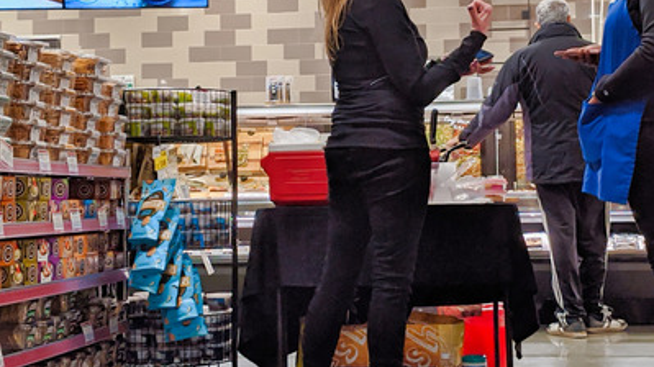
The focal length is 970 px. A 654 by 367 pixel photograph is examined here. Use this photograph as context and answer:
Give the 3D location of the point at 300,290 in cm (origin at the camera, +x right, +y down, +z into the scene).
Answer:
(-10, 42, 376)

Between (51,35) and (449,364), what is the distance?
7423mm

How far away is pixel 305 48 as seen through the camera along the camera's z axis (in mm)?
9403

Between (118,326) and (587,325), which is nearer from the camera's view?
(118,326)

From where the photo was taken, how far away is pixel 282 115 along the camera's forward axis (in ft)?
22.5

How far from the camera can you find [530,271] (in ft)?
11.5

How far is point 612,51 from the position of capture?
3213 millimetres

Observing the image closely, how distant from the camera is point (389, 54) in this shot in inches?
121

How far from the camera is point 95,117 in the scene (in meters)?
3.95

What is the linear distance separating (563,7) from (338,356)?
289 centimetres

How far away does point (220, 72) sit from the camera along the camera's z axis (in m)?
9.55

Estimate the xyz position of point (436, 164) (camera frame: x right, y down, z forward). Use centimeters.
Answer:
(43, -7, 374)

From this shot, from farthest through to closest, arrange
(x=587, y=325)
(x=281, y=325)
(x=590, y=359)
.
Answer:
(x=587, y=325), (x=590, y=359), (x=281, y=325)

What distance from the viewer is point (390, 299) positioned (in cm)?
306

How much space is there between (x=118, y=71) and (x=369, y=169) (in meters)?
7.20

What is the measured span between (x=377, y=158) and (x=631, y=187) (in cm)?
83

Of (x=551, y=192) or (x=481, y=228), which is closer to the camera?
(x=481, y=228)

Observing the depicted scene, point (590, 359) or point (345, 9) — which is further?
point (590, 359)

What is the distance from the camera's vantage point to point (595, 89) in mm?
3112

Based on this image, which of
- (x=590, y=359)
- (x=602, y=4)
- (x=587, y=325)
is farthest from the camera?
(x=602, y=4)

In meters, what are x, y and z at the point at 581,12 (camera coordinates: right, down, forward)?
(2.38, -1.61, 8.93)

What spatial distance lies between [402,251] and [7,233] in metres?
1.27

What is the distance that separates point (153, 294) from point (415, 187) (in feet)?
4.73
